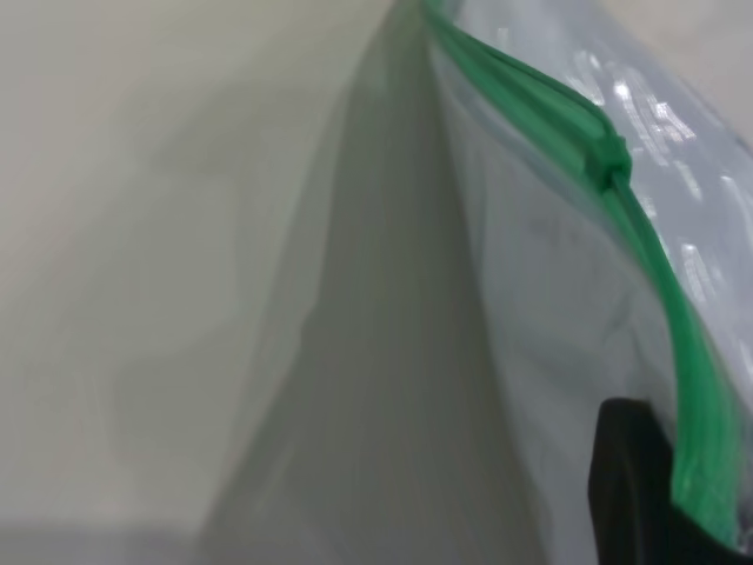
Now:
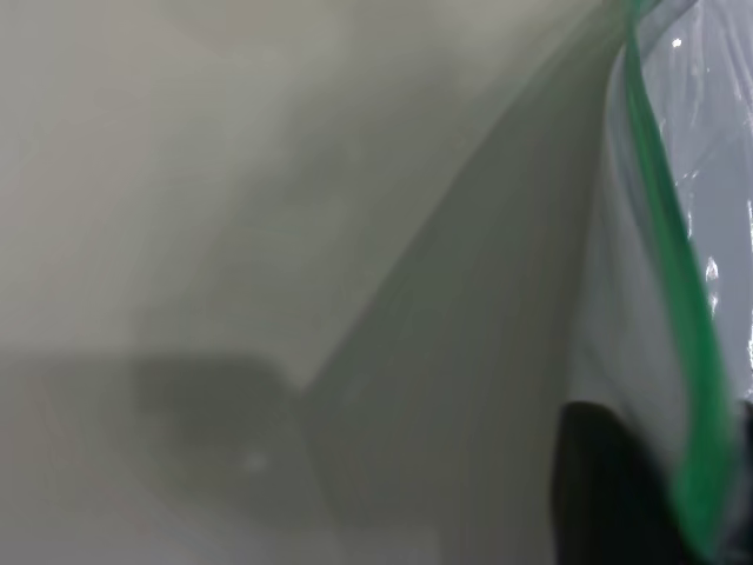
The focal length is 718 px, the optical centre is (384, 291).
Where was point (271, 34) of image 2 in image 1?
[245, 141]
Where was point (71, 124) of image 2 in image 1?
[78, 215]
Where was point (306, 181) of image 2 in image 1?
[278, 259]
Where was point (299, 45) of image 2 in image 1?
[269, 149]
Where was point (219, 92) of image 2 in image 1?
[202, 187]
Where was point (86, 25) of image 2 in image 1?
[91, 135]
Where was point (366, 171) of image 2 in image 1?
[329, 250]
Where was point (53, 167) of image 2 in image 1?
[62, 250]
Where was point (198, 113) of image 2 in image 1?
[185, 205]
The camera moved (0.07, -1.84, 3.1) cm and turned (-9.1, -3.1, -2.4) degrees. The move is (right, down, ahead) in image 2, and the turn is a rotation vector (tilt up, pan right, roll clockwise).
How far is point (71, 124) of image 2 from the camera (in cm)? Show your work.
In image 1: (78, 215)
Lens distortion: small
Without the rotation = (78, 215) rotated by (9.1, 3.1, 2.4) degrees = (120, 87)
Disparity in x = 120 - 71 = 49 px
Pixels from centre = 120 - 384 = -264 px
Depth = (focal length · move right - pixels from centre · move ahead) / disparity = (718 · 0.07 - (-264) · 3.1) / 49 = (50.26 - (-818.4)) / 49 = 868.66 / 49 = 17.7 cm
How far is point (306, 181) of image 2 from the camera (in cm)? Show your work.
In image 1: (278, 259)
Lens distortion: small
Without the rotation = (278, 259) rotated by (9.1, 3.1, 2.4) degrees = (320, 140)
Disparity in y = 140 - 181 = -41 px
Pixels from centre = 140 - 291 = -151 px
Depth = (focal length · move down - pixels from centre · move ahead) / disparity = (718 · (-1.84) - (-151) · 3.1) / (-41) = (-1321.12 - (-468.1)) / (-41) = -853.02 / (-41) = 20.8 cm
